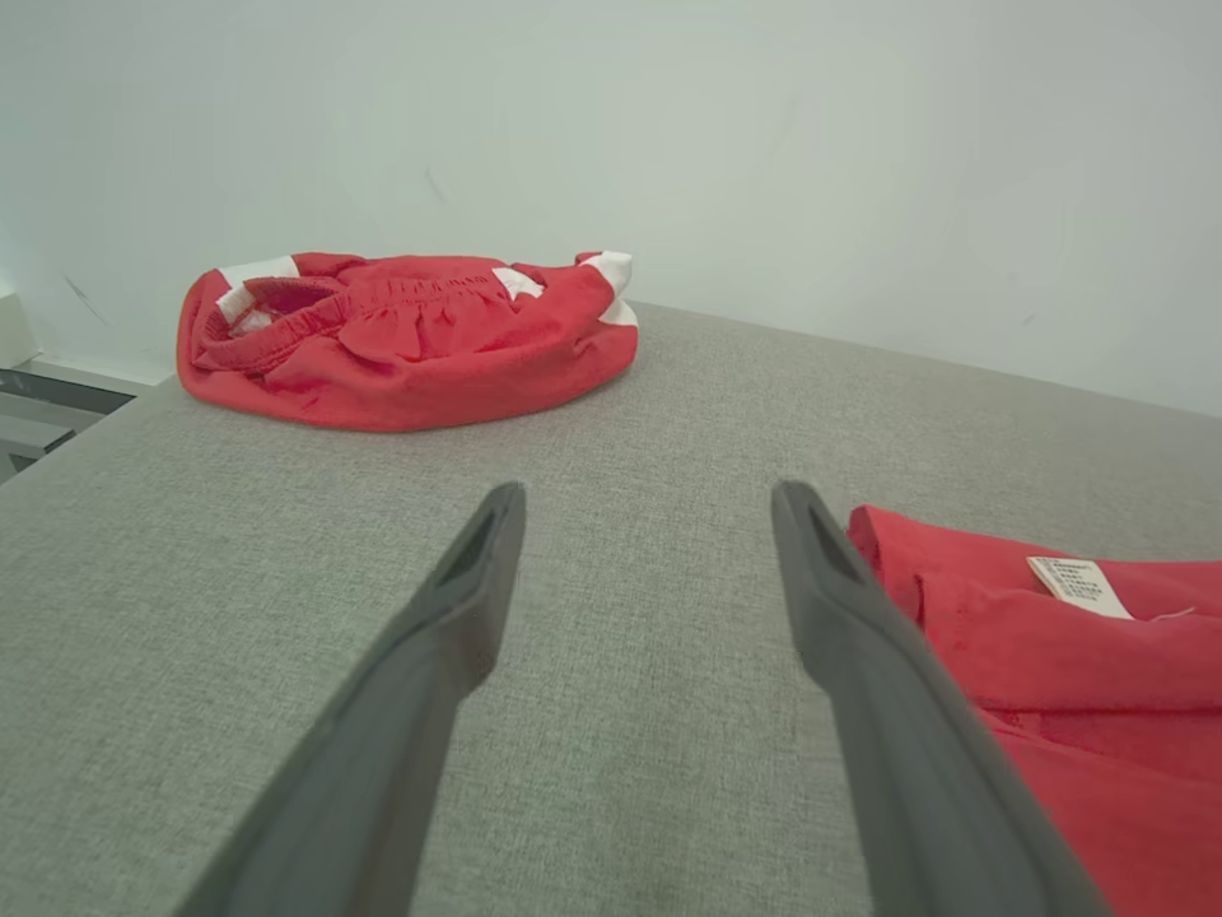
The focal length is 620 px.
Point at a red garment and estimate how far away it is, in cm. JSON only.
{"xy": [411, 341], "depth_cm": 28.5}
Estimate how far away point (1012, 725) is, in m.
0.189
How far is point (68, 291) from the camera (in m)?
0.727
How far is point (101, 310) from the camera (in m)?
0.733
